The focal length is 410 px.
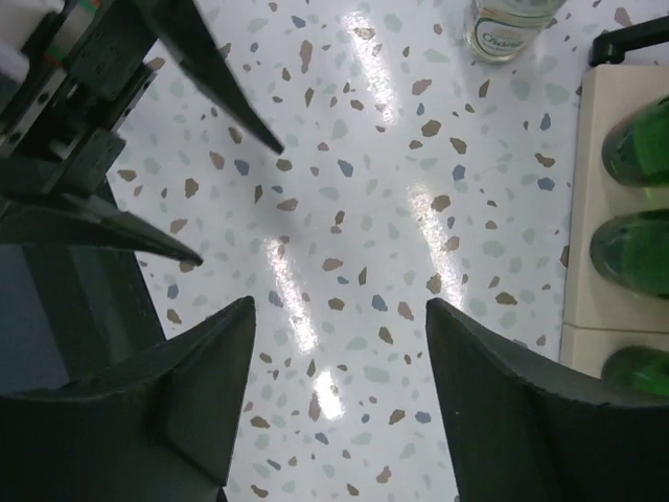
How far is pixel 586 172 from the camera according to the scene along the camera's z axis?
1.167 ft

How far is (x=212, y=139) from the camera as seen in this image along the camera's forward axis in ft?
1.34

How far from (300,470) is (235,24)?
0.45 metres

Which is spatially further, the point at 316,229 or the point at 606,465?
the point at 316,229

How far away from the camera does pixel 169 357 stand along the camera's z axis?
3.57 inches

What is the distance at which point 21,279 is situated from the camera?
427 millimetres

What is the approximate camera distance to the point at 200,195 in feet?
1.35

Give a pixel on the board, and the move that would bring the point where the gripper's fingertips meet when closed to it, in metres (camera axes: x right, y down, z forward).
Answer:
[594,314], offset (0.224, 0.033, 0.211)

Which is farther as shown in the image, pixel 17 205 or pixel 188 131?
pixel 188 131

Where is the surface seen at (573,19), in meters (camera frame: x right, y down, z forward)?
(0.212, -0.218, 0.373)

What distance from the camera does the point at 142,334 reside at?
1.381ft

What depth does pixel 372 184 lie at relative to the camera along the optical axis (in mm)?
397

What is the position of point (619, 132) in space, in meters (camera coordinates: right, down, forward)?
(0.225, -0.102, 0.330)

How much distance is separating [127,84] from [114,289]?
9.94 inches

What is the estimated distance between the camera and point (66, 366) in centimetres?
42.8

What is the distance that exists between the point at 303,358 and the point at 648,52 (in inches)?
16.71

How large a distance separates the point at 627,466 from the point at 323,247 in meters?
0.36

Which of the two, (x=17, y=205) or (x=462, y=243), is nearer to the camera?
(x=17, y=205)
